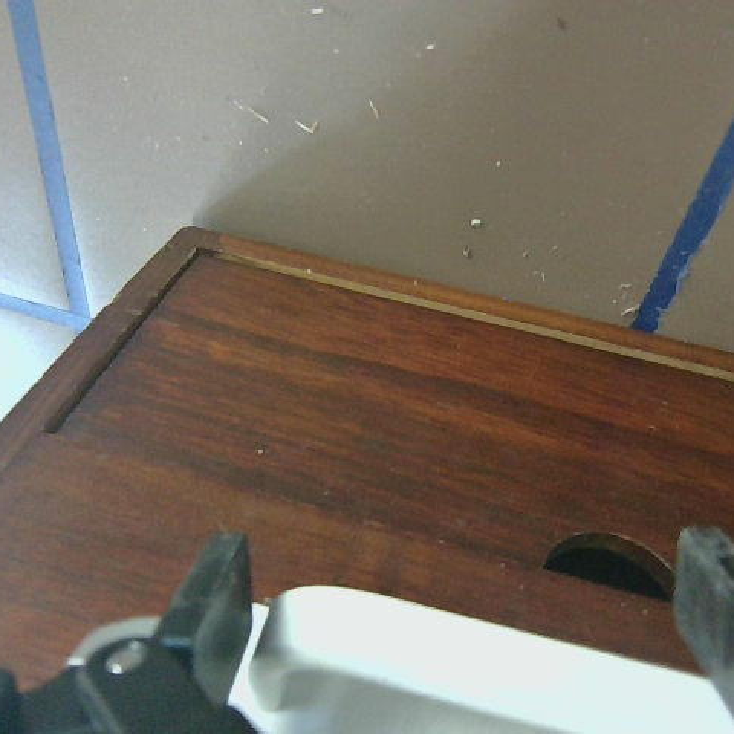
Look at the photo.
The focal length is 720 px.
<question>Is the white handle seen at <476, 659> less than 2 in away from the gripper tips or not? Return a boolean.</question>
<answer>True</answer>
